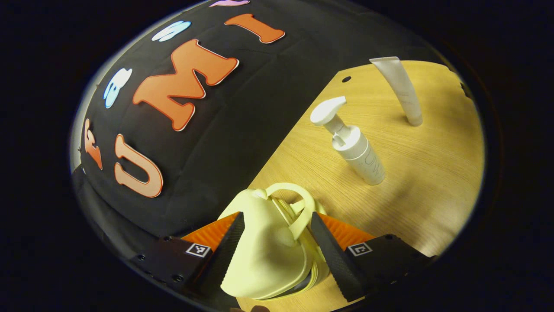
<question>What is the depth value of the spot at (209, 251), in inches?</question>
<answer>~2.5 in</answer>
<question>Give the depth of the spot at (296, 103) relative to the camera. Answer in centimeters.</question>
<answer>~59.5 cm</answer>
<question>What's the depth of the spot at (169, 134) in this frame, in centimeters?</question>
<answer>~44.9 cm</answer>
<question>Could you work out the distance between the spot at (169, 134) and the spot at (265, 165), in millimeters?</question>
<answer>~474 mm</answer>
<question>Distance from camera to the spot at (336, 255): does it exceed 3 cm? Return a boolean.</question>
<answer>True</answer>
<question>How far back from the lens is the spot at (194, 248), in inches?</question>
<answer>~2.4 in</answer>
